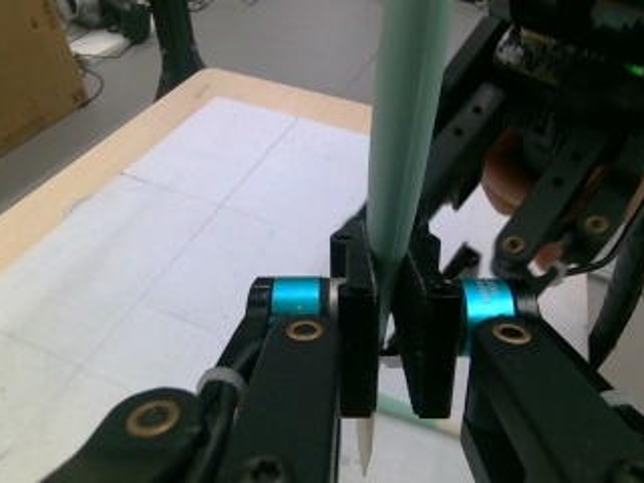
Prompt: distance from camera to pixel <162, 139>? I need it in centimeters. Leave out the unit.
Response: 56.4

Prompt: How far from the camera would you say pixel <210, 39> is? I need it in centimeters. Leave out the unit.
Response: 216.0

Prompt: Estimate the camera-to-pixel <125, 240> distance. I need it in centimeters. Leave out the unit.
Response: 43.1

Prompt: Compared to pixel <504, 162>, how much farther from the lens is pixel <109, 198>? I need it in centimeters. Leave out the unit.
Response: 28.6

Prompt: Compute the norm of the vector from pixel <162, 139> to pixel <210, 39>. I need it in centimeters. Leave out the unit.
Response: 184.7

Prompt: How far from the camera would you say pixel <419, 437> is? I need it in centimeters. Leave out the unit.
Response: 31.0

